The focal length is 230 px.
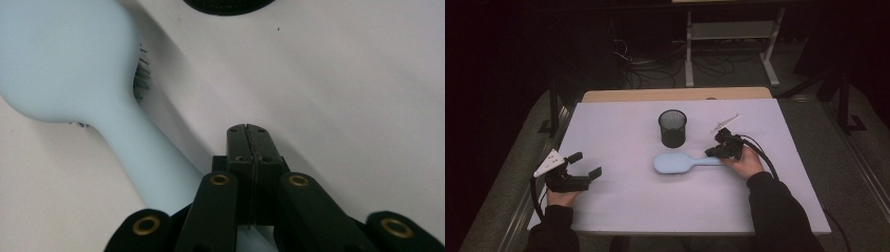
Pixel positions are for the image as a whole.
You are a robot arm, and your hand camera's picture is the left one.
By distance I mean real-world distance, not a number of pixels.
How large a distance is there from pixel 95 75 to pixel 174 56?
52 millimetres

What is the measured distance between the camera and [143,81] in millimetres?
136

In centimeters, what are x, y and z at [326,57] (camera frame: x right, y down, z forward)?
(5.7, -3.8, 12.4)

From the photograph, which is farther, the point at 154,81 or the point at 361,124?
the point at 154,81

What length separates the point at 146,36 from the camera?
5.81 inches

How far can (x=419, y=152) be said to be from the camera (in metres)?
0.102

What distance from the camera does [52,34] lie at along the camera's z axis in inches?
4.04

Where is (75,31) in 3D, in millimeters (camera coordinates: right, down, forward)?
(-67, -44, 104)

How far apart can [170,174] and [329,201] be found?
5.4cm

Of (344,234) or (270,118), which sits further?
(270,118)

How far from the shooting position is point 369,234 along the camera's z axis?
0.054 meters

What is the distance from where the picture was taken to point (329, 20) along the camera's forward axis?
5.18 inches

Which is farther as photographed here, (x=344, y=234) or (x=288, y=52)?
(x=288, y=52)

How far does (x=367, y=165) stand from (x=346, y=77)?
0.149 ft

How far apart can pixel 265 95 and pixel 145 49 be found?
0.082 meters

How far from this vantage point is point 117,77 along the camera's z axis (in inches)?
3.97

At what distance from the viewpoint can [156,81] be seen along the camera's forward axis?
13.5 cm
